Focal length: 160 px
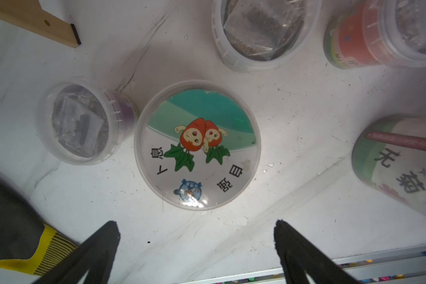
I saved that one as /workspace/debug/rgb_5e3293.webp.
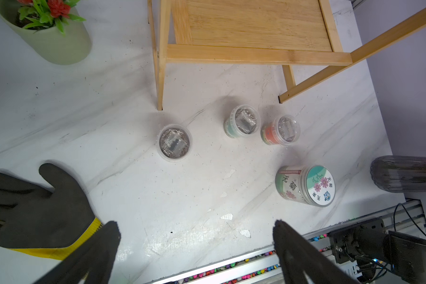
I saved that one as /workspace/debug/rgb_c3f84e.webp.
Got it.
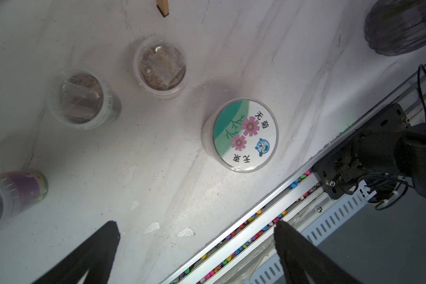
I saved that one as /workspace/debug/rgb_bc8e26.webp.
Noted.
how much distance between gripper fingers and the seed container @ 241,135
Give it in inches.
4.6 in
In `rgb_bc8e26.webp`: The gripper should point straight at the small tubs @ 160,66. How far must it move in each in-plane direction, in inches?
Left: 1.9 in, up: 2.9 in
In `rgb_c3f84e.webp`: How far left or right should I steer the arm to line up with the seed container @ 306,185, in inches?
Right: 8.8 in
